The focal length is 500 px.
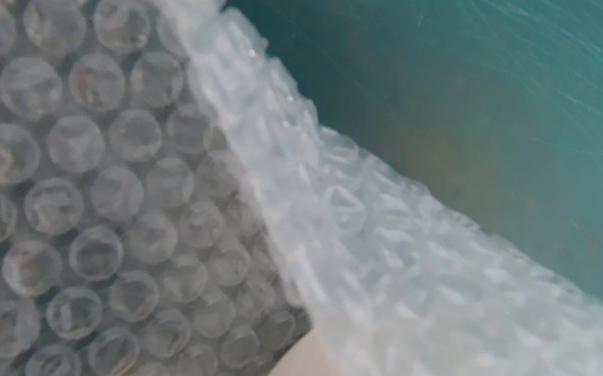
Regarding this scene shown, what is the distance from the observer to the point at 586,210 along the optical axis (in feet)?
0.542

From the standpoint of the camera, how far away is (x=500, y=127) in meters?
0.136

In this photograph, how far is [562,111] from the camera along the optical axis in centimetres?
14.7

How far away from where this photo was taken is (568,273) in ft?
0.555

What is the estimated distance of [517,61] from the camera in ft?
0.436

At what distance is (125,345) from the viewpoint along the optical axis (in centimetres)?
9.9

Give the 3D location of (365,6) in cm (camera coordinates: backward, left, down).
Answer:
(-10.6, -1.4, -3.7)

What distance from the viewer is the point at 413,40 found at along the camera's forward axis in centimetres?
11.5

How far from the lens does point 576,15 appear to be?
0.460ft

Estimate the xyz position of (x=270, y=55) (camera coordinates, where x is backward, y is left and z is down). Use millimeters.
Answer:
(-99, 6, -25)

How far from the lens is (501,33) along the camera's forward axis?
5.02 inches

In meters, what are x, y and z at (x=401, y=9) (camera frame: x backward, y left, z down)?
(-0.111, -0.023, -0.038)
